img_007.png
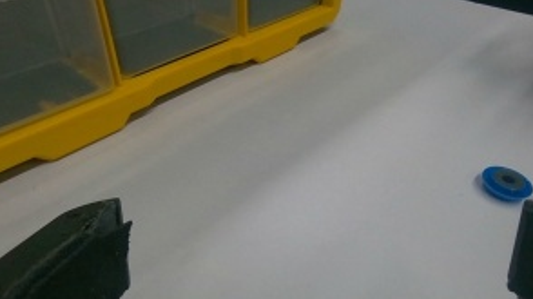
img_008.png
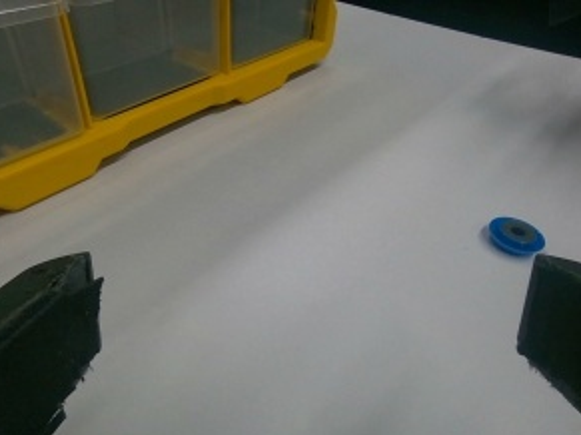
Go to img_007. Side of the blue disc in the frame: right.
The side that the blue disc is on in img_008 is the right.
